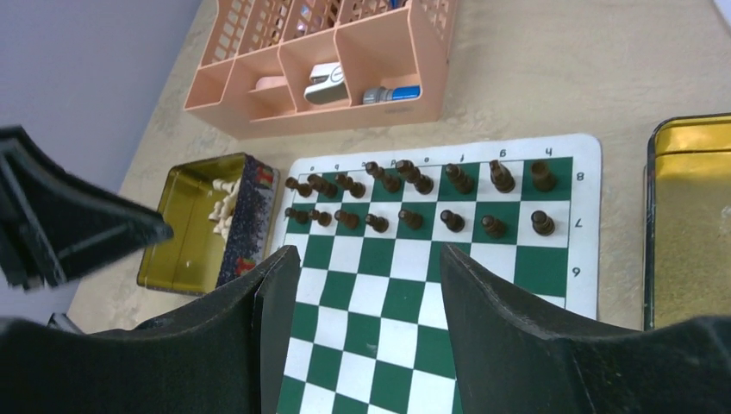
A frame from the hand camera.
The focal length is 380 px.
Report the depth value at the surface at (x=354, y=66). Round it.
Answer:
The picture puts the surface at (x=354, y=66) at a depth of 15 inches.
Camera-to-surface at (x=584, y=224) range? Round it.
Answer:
The surface at (x=584, y=224) is at a depth of 11 inches.
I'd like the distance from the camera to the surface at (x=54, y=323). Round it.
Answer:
The picture puts the surface at (x=54, y=323) at a depth of 27 inches.
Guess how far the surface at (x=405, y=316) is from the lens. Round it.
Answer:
Looking through the camera, the surface at (x=405, y=316) is about 13 inches away.
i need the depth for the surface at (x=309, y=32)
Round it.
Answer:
Looking through the camera, the surface at (x=309, y=32) is about 18 inches away.
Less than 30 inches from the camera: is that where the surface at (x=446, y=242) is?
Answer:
Yep
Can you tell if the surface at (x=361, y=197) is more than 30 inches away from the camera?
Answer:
Nope
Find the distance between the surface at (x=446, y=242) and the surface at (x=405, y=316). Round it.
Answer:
The surface at (x=446, y=242) and the surface at (x=405, y=316) are 3 inches apart.
